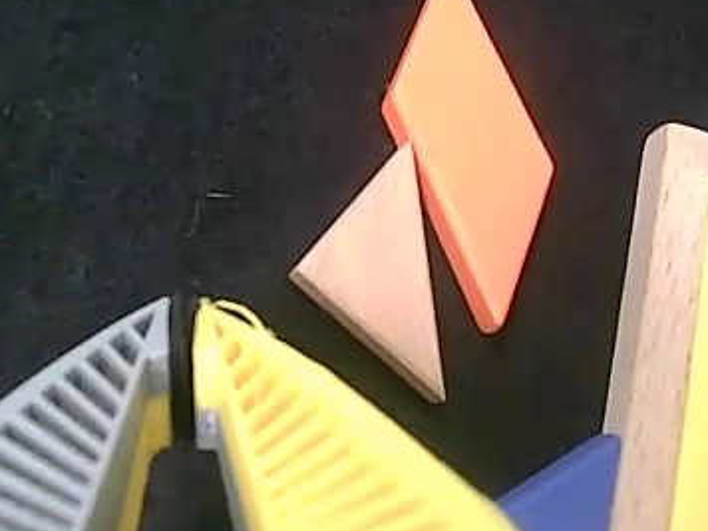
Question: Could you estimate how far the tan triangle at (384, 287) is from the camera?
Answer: 16.5 centimeters

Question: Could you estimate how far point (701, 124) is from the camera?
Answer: 19.7 centimeters

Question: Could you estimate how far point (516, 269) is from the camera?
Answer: 17.4 centimeters

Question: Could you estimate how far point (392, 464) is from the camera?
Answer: 10.0 centimeters

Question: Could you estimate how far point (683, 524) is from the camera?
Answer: 16.7 centimeters

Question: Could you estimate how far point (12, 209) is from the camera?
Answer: 16.0 centimeters

